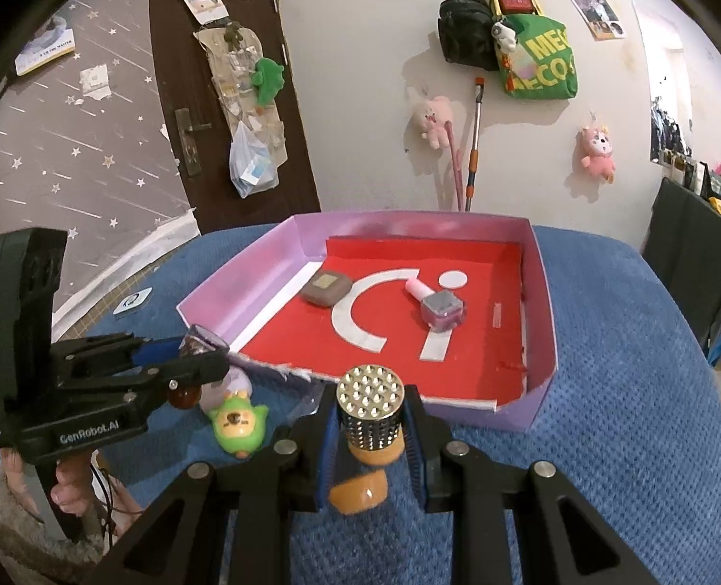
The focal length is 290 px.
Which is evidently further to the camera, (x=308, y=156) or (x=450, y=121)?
(x=308, y=156)

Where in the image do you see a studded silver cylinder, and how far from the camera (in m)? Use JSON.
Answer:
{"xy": [370, 415], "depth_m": 0.093}

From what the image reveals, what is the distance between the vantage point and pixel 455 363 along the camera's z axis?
218mm

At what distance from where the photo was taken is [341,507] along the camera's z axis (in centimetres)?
12.7

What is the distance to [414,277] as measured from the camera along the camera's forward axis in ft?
1.094

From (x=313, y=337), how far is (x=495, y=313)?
17.7 cm

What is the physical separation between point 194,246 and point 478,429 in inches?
28.18

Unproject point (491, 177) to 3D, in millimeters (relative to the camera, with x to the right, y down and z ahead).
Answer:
(589, -539, 1173)

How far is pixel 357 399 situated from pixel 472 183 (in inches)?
47.12

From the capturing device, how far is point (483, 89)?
94.4cm

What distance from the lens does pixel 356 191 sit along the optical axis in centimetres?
149.9

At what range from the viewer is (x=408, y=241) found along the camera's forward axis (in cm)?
35.2

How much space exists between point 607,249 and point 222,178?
3.786 ft

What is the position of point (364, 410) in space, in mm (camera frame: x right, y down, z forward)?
(1, 41, 96)

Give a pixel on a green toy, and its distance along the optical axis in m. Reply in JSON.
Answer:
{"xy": [238, 424], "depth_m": 0.174}

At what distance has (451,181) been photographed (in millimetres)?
1270

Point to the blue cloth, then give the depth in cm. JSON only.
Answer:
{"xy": [607, 417], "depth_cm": 14.2}

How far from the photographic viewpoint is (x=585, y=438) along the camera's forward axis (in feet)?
0.449

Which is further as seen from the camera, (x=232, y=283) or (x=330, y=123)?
(x=330, y=123)

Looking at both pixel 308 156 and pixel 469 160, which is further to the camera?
pixel 308 156
